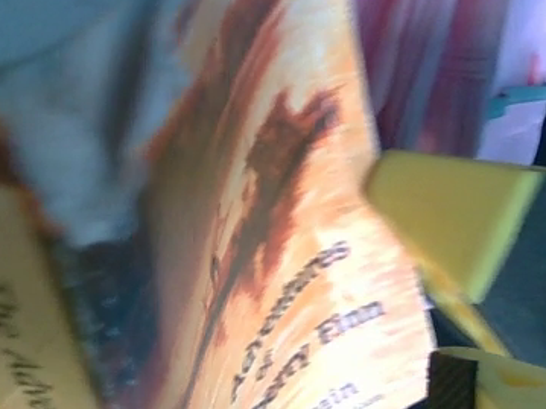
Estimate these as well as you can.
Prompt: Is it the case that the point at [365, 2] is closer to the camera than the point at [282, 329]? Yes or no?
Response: no

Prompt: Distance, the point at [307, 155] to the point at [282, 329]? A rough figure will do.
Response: ~0.04 metres

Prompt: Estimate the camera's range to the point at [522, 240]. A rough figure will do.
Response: ~0.14 metres

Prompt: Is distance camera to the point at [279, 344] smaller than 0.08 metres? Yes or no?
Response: no

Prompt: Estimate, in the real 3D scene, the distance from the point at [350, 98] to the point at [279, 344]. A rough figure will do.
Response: ~0.06 metres

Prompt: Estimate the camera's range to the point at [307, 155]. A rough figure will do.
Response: ~0.14 metres

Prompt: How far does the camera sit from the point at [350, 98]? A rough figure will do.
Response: ~0.14 metres

